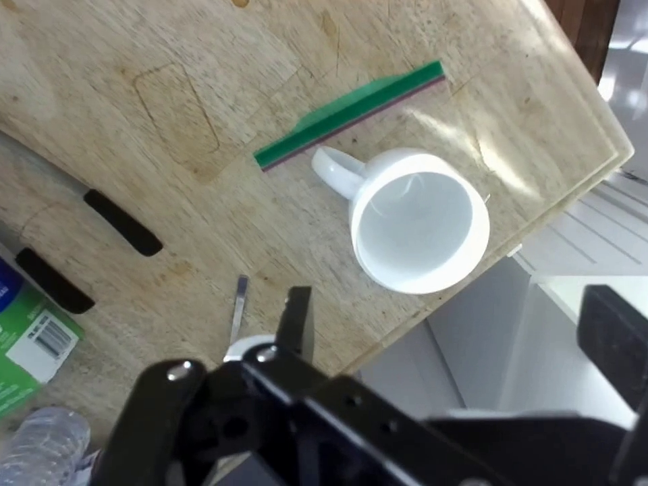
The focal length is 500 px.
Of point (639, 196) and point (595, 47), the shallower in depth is point (639, 196).
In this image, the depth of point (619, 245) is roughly 27.7in.
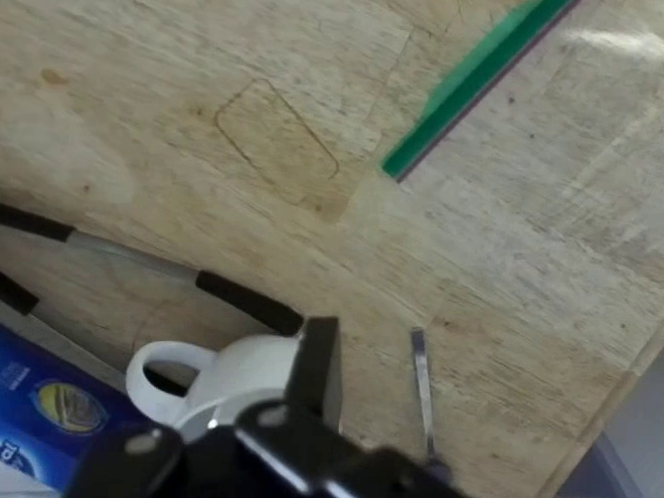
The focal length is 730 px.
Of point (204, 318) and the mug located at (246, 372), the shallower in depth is the mug located at (246, 372).
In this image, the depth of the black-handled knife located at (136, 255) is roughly 17.9in.
